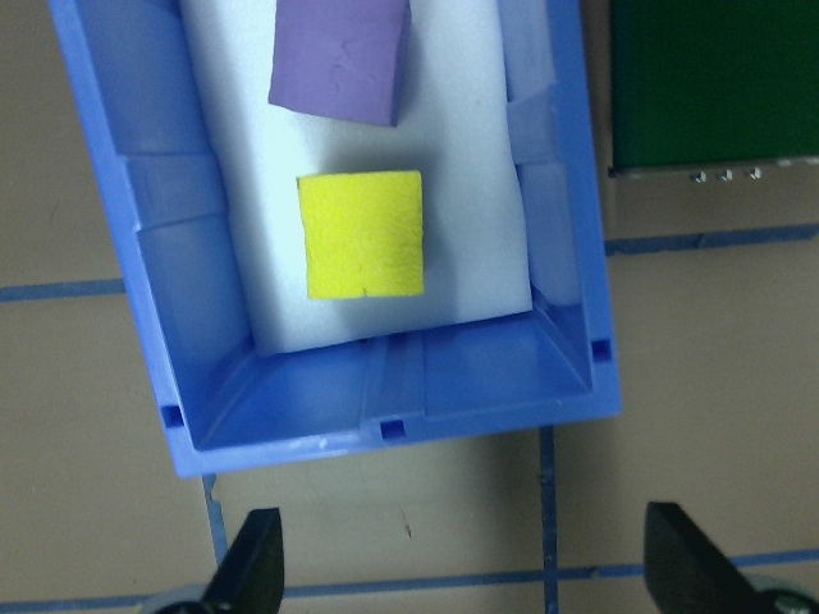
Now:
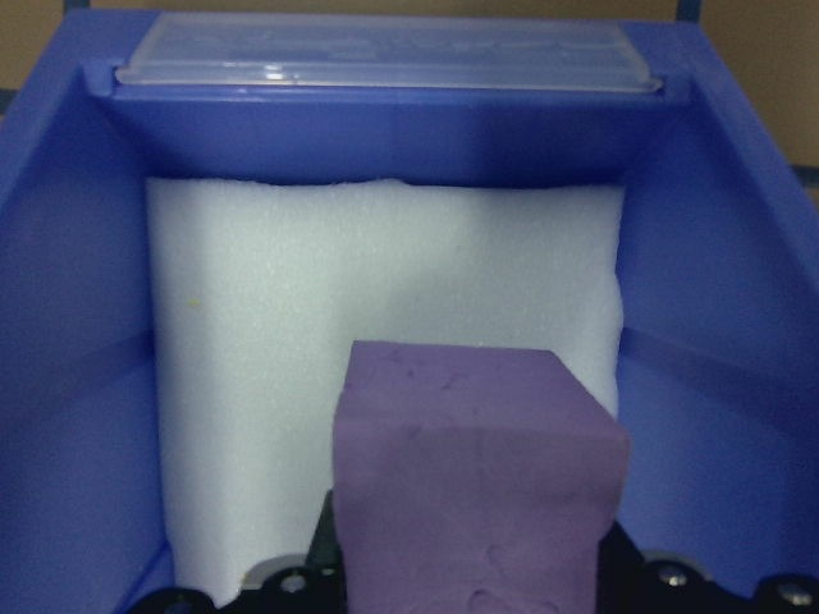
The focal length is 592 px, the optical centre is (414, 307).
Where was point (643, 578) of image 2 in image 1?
on the gripper
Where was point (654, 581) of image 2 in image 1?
on the gripper
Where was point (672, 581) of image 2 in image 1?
on the gripper
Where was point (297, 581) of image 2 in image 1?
on the gripper
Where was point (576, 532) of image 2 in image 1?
on the gripper
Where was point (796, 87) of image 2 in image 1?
out of view
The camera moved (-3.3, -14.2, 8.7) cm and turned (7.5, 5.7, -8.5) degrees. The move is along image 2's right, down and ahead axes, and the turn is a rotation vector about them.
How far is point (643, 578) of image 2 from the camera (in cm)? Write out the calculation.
Same point in image 1: it moves with the camera, so can't triangulate
Depth by eye ≈ 10.6 cm
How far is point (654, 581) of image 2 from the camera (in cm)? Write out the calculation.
Same point in image 1: it moves with the camera, so can't triangulate
Depth by eye ≈ 10.6 cm
